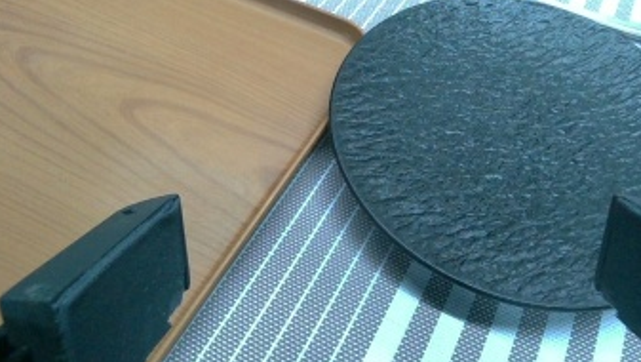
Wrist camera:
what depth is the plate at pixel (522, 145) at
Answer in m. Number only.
0.224
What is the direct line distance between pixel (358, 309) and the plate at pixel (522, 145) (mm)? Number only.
128
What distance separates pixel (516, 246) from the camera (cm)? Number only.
18.9
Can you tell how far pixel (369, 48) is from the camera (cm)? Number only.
25.1
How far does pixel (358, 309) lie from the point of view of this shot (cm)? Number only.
19.3
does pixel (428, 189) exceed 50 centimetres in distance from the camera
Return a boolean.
False
